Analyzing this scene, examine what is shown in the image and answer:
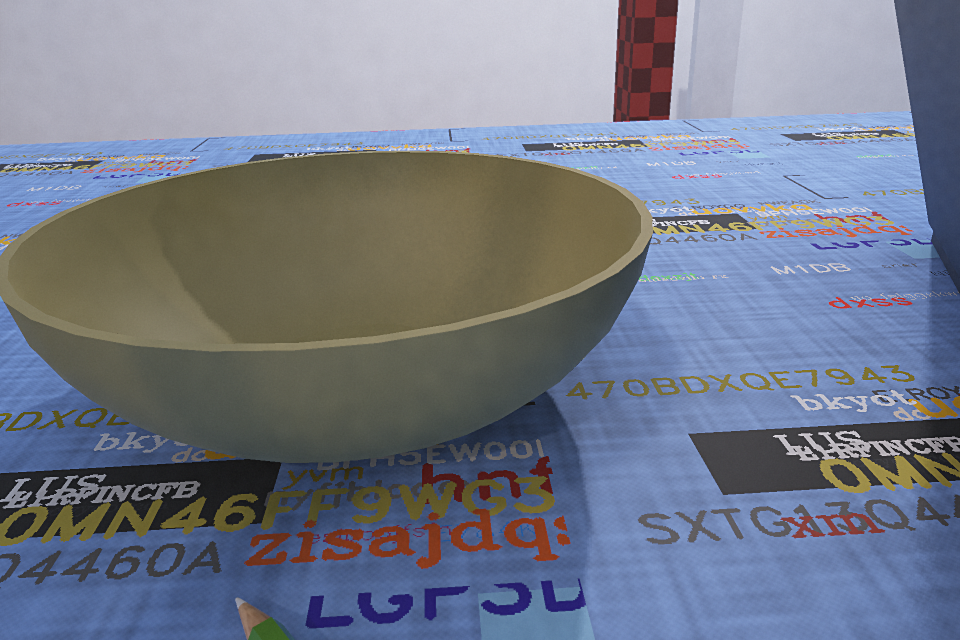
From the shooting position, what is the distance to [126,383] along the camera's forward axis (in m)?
0.145

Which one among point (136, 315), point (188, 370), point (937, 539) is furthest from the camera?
point (136, 315)

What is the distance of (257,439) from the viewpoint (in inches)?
6.00

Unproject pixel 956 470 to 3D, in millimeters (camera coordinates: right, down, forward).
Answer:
(118, 37, 185)

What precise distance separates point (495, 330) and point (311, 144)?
0.477 metres

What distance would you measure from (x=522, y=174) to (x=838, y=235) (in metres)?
0.174

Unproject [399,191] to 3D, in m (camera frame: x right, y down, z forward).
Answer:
(-0.031, -0.050, 0.289)

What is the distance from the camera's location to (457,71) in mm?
2356

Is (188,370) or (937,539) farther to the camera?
(937,539)

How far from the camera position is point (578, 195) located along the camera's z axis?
0.249 meters

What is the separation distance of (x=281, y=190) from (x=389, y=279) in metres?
0.053

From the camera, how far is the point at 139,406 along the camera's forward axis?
0.151 m

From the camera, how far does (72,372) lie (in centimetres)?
15.4

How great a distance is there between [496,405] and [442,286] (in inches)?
4.61

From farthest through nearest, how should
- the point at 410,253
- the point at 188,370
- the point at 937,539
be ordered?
the point at 410,253, the point at 937,539, the point at 188,370

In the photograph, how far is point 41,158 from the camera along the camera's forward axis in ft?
1.836

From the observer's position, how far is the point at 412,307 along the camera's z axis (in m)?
0.272

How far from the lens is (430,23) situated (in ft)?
7.512

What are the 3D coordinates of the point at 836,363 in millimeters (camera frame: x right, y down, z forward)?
(113, 14, 237)

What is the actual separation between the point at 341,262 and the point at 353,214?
2.0cm

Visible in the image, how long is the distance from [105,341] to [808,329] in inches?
8.65
